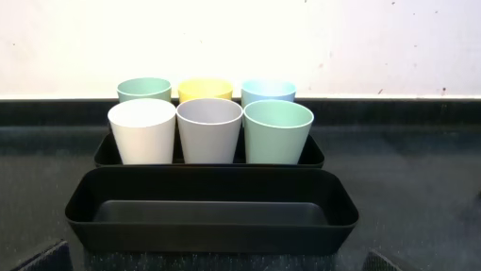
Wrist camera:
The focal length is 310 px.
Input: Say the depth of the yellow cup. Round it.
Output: 45 centimetres.
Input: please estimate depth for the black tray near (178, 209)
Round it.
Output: 34 centimetres.
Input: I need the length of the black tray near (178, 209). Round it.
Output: 27 centimetres.
